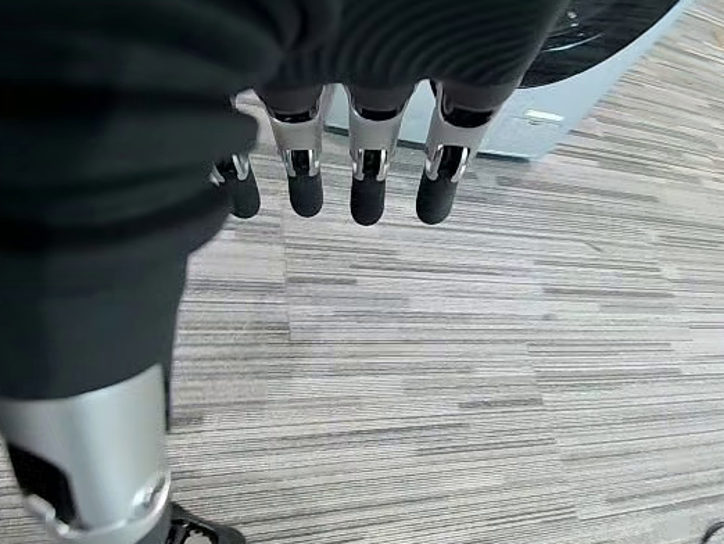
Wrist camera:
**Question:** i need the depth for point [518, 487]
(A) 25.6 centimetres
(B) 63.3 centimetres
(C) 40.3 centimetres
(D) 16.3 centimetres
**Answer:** (B) 63.3 centimetres

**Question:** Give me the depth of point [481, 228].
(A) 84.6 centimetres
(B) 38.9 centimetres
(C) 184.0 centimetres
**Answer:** (A) 84.6 centimetres

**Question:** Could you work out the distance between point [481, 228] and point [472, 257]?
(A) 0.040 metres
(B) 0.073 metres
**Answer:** (B) 0.073 metres

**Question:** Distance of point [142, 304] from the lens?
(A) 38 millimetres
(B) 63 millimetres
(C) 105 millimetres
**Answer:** (B) 63 millimetres

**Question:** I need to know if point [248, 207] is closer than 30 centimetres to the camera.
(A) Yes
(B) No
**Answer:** (A) Yes

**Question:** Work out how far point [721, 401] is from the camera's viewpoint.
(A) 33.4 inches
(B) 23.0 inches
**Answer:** (A) 33.4 inches

